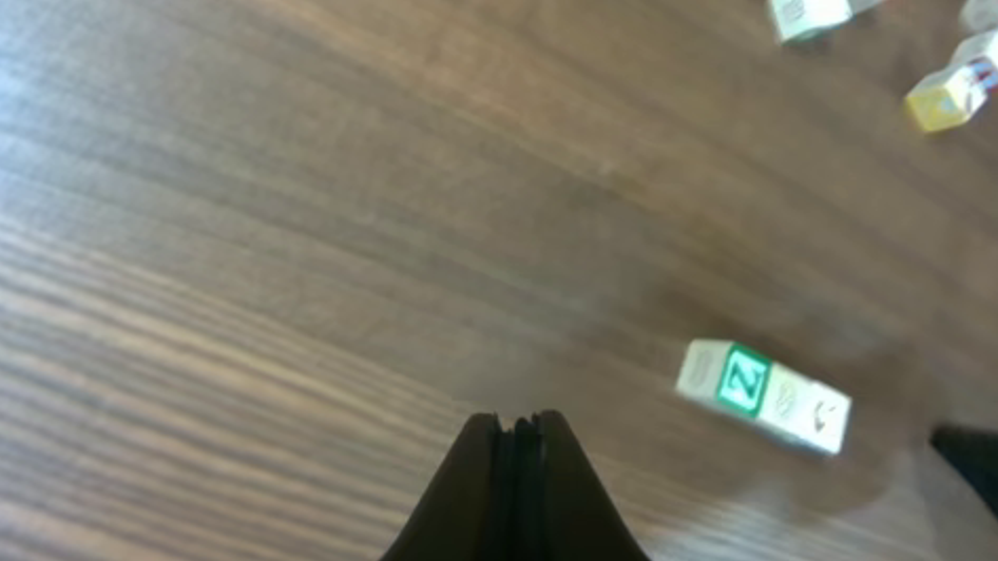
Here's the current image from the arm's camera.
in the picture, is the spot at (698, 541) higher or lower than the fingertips lower
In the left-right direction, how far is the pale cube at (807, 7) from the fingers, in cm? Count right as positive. 16.6
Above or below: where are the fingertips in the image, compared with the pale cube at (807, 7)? below
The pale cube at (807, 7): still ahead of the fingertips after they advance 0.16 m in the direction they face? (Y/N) Y
